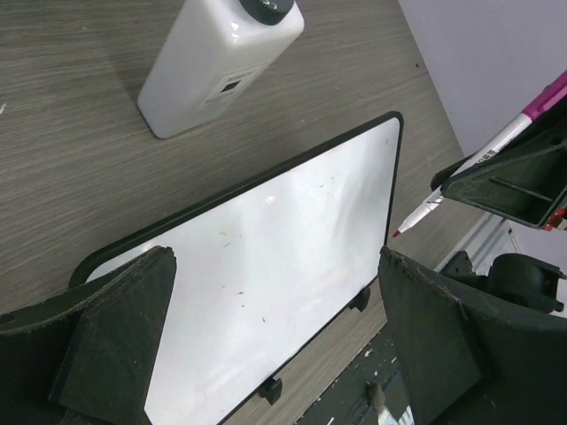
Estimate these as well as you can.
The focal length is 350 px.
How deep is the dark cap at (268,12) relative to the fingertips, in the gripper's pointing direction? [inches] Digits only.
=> 6
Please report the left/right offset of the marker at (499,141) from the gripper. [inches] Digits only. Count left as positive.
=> -6
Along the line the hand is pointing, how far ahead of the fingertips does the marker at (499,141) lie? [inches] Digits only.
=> 5
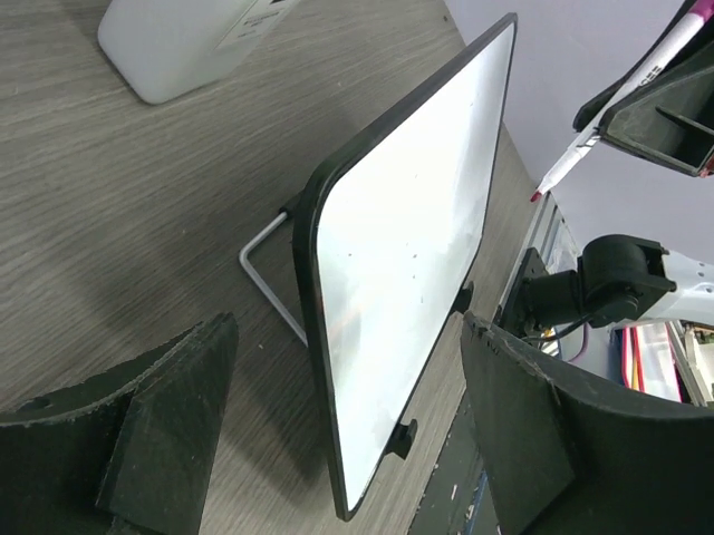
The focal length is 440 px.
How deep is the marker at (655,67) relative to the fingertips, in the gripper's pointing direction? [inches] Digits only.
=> 6
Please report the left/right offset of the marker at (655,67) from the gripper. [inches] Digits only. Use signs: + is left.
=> -7
